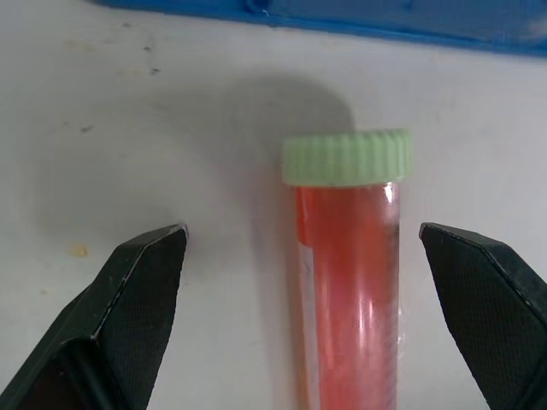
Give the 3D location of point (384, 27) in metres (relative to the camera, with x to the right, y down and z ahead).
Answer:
(0.033, -0.055, 0.101)

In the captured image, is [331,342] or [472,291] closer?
[472,291]

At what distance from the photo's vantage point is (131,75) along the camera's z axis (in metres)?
0.092

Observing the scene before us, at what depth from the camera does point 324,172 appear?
0.086 metres

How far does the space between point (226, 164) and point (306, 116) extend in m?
0.029

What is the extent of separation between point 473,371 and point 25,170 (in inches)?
4.92

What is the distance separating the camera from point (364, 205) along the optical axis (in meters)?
0.090

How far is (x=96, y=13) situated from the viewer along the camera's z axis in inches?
3.47

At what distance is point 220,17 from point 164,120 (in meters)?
0.033

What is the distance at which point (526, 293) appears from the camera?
0.204ft

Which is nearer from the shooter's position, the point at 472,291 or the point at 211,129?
the point at 472,291

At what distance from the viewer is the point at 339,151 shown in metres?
0.085

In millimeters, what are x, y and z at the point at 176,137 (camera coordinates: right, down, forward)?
(-28, -20, 97)

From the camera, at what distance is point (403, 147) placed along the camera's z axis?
0.091 metres

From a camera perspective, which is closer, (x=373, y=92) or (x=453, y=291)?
(x=453, y=291)

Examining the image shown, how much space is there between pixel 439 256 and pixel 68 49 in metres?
0.115

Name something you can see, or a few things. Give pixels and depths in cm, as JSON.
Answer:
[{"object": "red test tube", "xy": [346, 290], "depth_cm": 9.6}]

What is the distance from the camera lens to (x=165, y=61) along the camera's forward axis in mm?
93
